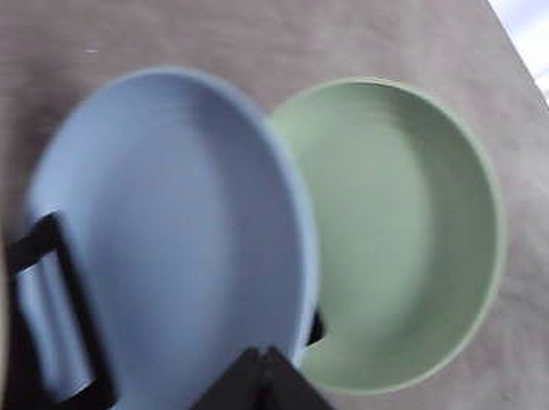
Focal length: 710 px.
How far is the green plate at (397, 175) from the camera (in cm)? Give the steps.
Physical size ≈ 19.0 cm
Edge pixels: (375, 78), (413, 382)
Apparent size = sqrt((413 - 375)^2 + (382 - 78)^2) = 306 px
Depth = focal length * physical size / apparent size = 710 * 19.0 / 306 = 44.1 cm
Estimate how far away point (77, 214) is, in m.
0.408
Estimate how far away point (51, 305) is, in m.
0.407
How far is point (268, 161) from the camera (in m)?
0.327
